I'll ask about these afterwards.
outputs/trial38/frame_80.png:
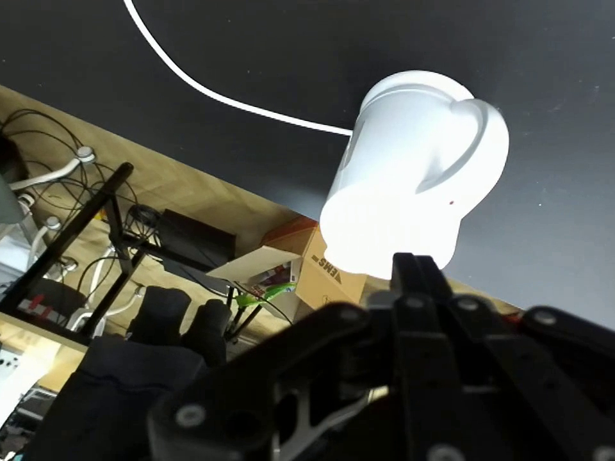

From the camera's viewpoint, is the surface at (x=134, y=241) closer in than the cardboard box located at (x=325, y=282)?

no

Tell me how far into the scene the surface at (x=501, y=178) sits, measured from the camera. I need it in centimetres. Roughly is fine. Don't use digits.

fifty-five centimetres

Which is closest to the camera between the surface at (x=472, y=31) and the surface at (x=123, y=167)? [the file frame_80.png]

the surface at (x=472, y=31)

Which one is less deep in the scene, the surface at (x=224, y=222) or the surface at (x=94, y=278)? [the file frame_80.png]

the surface at (x=224, y=222)

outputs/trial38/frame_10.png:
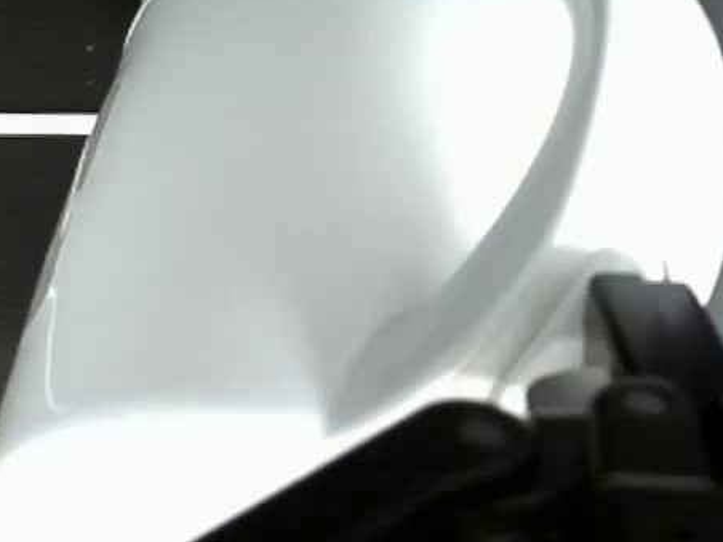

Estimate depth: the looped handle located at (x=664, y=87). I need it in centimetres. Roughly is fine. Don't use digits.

nineteen centimetres

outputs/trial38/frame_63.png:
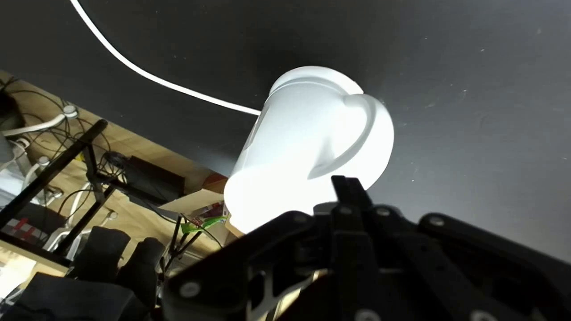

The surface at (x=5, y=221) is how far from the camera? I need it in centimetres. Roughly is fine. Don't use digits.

one hundred fifty-two centimetres

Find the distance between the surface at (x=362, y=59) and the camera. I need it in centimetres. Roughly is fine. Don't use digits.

thirty-eight centimetres

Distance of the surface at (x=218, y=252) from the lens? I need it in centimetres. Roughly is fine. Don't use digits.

ten centimetres

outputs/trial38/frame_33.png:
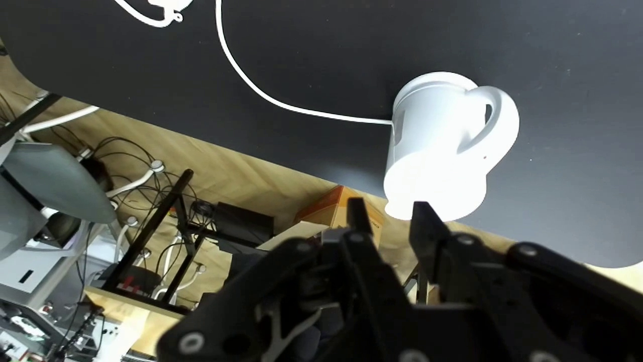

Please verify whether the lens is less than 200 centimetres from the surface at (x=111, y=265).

no

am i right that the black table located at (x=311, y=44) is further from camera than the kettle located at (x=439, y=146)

yes

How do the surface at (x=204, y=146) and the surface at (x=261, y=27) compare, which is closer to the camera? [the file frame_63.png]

the surface at (x=261, y=27)

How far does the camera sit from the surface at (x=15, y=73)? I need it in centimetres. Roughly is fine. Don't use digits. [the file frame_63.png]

fifty-seven centimetres

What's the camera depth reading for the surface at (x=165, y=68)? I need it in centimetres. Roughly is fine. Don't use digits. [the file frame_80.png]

sixty centimetres

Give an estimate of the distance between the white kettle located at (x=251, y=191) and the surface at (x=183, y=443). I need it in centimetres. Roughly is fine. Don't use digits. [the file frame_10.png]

five centimetres

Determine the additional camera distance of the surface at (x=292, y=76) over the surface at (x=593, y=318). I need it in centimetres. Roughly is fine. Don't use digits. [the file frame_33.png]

fifty-one centimetres

